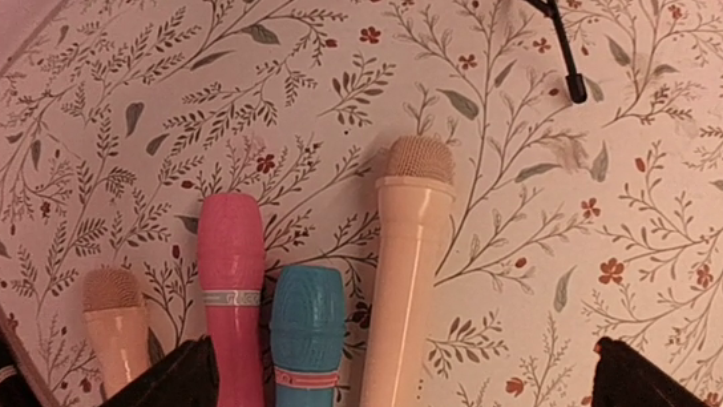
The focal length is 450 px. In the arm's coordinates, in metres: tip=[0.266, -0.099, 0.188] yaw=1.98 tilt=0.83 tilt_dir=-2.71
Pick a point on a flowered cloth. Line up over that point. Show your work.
Flowered cloth: at (671, 136)
Where the gripper would land: (411, 340)
Error right in the image ≈ 0.201 m
Error up in the image ≈ 0.133 m
Image right, in the arm's axes = (cos(yaw), sin(yaw)) = (cos(1.98), sin(1.98)) = (-0.398, 0.917)
Image up, in the arm's axes = (-sin(yaw), cos(yaw)) = (-0.917, -0.398)
Move = error right × image right + error up × image up = 0.201 × (-0.398, 0.917) + 0.133 × (-0.917, -0.398) = (-0.202, 0.131) m
New position = tip + move = (0.266, -0.099) + (-0.202, 0.131) = (0.064, 0.032) m
Distance to move = √((-0.202)² + 0.131²) = 0.241 m
Lined up before the move (within 0.02 m)? 0.241 ≥ 0.02, so no
